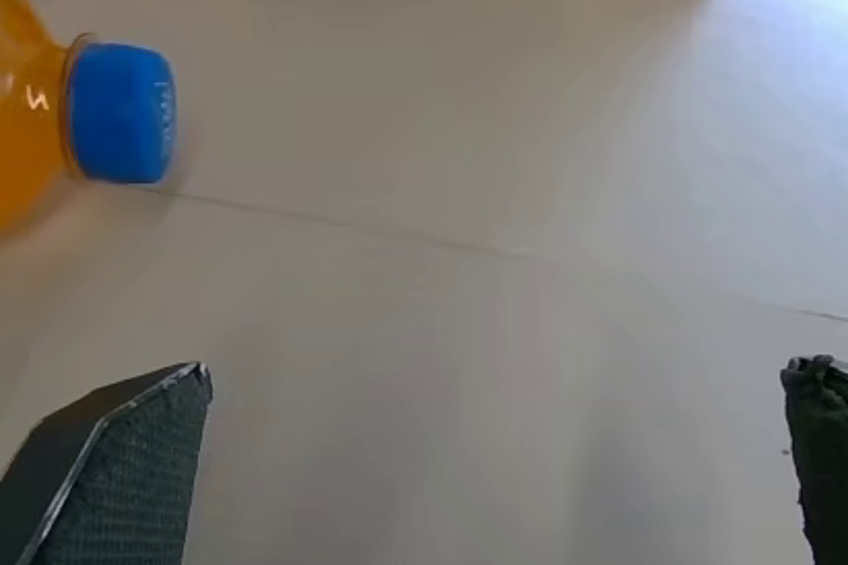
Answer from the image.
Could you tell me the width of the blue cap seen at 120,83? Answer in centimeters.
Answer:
2.3
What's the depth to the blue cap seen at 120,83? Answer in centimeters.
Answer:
17.8
